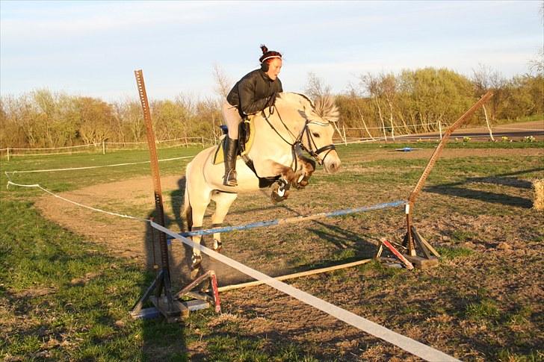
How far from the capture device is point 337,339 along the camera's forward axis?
15.5 feet

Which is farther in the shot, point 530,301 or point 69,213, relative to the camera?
point 69,213

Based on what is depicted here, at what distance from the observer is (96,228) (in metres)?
12.0

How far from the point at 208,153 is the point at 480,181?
10.4 meters

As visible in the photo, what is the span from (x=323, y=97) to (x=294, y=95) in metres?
0.56

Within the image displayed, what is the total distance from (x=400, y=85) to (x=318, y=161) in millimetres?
51613

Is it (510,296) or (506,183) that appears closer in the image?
(510,296)

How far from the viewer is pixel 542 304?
522 centimetres

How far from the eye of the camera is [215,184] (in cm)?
751

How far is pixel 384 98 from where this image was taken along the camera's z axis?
51000 mm

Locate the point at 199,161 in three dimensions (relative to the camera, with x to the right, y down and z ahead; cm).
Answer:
(-117, -32, 788)

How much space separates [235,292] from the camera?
654 centimetres

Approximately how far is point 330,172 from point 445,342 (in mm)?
2482

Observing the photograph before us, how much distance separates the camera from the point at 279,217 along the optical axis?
1184 cm

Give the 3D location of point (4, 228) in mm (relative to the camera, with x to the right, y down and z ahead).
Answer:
(-6628, 1168, 12047)

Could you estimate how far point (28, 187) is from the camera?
21.7 meters

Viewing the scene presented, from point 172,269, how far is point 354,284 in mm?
3173

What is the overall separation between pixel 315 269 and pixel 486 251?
8.59ft

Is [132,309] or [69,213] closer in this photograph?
[132,309]

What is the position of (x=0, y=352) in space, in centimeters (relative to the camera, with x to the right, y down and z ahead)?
(-263, 166, 470)

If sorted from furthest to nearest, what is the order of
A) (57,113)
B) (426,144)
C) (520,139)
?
(57,113) → (426,144) → (520,139)

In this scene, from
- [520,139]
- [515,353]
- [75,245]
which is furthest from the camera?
[520,139]

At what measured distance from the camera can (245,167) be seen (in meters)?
6.90
